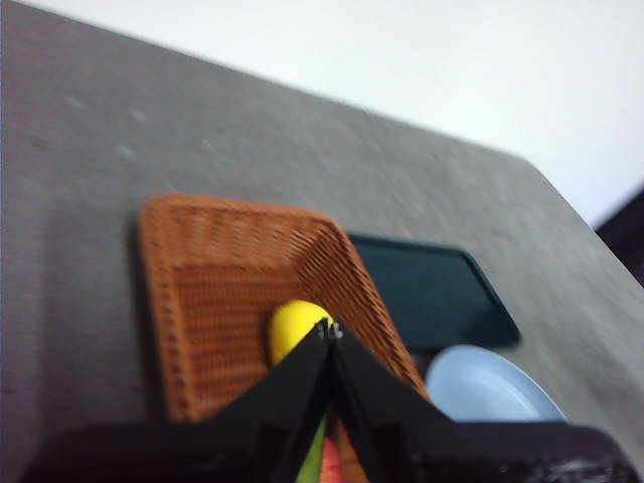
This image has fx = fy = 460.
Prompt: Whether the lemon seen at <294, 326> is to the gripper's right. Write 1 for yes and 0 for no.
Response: 0

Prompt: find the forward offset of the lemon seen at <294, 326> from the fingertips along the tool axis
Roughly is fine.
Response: about 7in

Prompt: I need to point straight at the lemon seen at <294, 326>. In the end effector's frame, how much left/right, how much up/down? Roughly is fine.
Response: left by 1in and down by 4in

